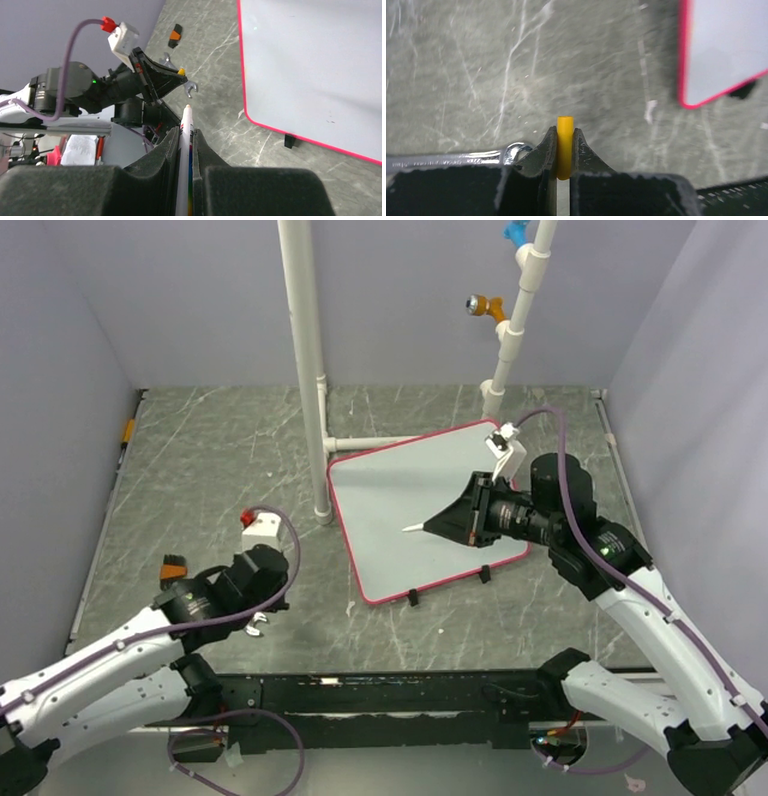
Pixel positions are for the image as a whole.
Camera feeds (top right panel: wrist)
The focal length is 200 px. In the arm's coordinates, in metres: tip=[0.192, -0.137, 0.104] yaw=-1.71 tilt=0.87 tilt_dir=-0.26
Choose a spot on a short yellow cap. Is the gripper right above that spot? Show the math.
Short yellow cap: at (564, 143)
Going straight down, the gripper lands at: (560, 121)
Gap right in the image ≈ -0.005 m (as if seen from straight overhead; perspective puts the point's pixel right of the landing spot)
Gap up in the image ≈ -0.004 m
Image right, in the arm's axes = (cos(yaw), sin(yaw)) = (cos(-1.71), sin(-1.71)) = (-0.139, -0.990)
Image up, in the arm's axes = (-sin(yaw), cos(yaw)) = (0.990, -0.139)
Move = gap right × image right + gap up × image up = -0.005 × (-0.139, -0.990) + (-0.004) × (0.990, -0.139) = (-0.003, 0.006) m
Target = tip + move = (0.192, -0.137) + (-0.003, 0.006) = (0.189, -0.131) m
Distance to move = √((-0.003)² + 0.006²) = 0.007 m
Lined up (within 0.02 m)? 0.007 < 0.02, so yes
